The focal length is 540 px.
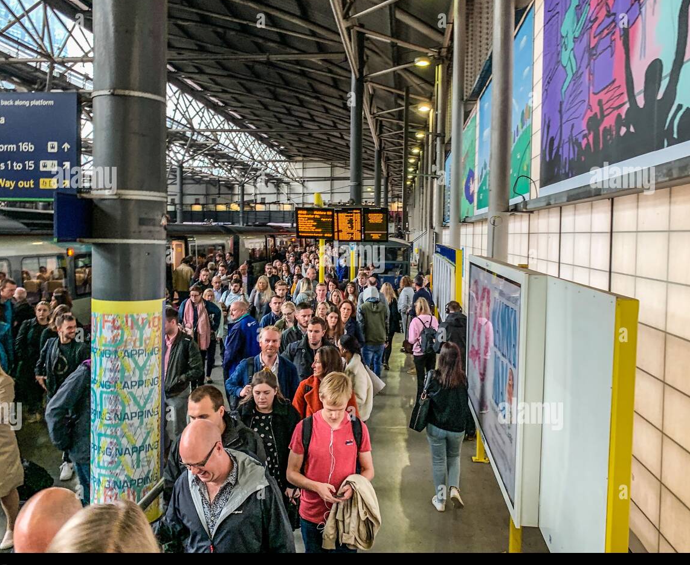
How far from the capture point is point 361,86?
64.0 ft

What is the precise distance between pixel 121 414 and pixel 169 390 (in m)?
2.05

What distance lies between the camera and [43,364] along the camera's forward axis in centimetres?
672

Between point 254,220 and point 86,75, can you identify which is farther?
point 254,220

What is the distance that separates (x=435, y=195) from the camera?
21.1m

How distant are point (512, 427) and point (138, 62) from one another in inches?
138

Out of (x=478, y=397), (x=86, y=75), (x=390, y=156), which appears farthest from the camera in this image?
(x=390, y=156)

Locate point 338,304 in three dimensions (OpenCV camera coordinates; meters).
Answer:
(-0.10, 0.34, 8.29)

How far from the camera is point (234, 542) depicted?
2.62 meters

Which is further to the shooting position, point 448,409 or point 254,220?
point 254,220

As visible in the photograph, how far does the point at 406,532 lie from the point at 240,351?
116 inches

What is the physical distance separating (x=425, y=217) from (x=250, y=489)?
2863cm

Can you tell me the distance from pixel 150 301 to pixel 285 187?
235 feet

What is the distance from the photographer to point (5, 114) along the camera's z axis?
4.65 meters

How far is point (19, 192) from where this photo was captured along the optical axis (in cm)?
467

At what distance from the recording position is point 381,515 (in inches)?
208

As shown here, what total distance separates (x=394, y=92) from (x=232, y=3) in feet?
28.5

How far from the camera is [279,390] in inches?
179

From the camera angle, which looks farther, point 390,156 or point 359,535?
point 390,156

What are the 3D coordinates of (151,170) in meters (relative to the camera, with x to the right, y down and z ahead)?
(-1.37, -0.79, 3.88)

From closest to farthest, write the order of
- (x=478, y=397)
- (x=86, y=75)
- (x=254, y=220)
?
1. (x=478, y=397)
2. (x=86, y=75)
3. (x=254, y=220)

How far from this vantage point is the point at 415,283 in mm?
12425

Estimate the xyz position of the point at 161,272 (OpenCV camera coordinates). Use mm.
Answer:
(-1381, -73, 4125)
